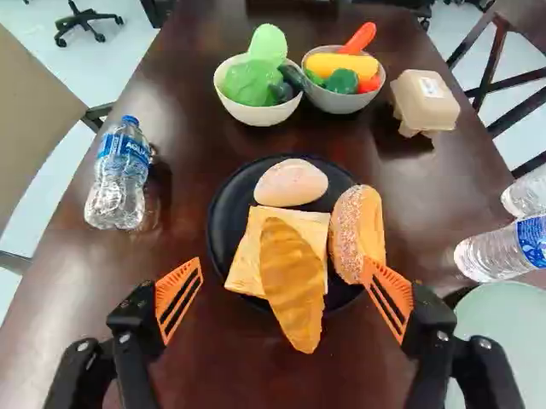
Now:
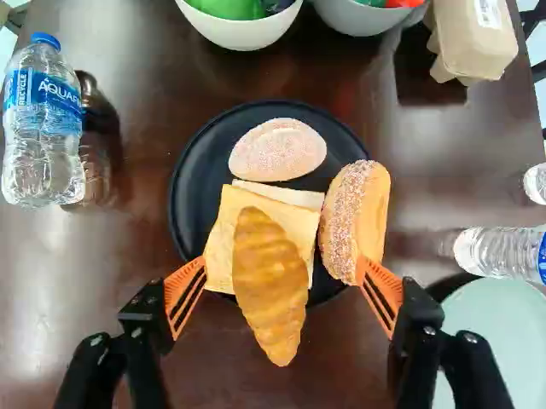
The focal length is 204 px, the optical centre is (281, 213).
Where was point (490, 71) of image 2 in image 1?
[444, 124]
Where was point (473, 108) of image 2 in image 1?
[440, 153]
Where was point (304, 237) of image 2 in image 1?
[316, 242]
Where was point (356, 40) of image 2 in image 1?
[340, 117]
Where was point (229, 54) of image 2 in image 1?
[252, 129]
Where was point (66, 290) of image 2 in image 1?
[108, 302]
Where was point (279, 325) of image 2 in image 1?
[301, 307]
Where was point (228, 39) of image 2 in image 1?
[252, 119]
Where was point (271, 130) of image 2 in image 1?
[285, 168]
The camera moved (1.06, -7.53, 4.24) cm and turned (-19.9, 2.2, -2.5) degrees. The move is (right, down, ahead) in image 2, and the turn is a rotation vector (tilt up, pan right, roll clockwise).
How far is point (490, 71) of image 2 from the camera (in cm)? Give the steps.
Match in image 1: (444, 124)
Lens distortion: too large to triangulate
Depth ≈ 26.3 cm
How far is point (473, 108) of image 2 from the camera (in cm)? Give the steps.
Match in image 1: (440, 153)
Lens distortion: small
Without the rotation = (440, 153) rotated by (19.9, -2.2, 2.5) degrees = (459, 76)
Parallax in y = 76 - 108 = -32 px
Pixels from centre = 76 - 213 = -137 px
Depth = (focal length · move down - pixels from centre · move ahead) / parallax = (204 · (-7.53) - (-137) · 4.24) / (-32) = (-1536.12 - (-580.88)) / (-32) = -955.24 / (-32) = 29.9 cm
